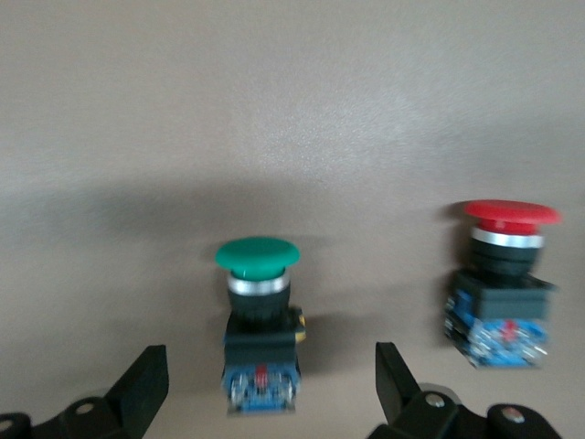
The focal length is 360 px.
how much do we shift the wrist sideways to center the fingers on the red-capped button at pixel column 505, row 217
A rough figure will do. Right: 10 centimeters
In the wrist view, how should the gripper be shifted to sit in line with the green-capped button at pixel column 257, row 258? A rough figure will do. Left: 1 centimeter, then up: 4 centimeters
In the gripper's frame of reference, is the red-capped button at pixel column 505, row 217 up or down from the jaws' axis, and how much? A rough figure will do. Up: 6 centimeters
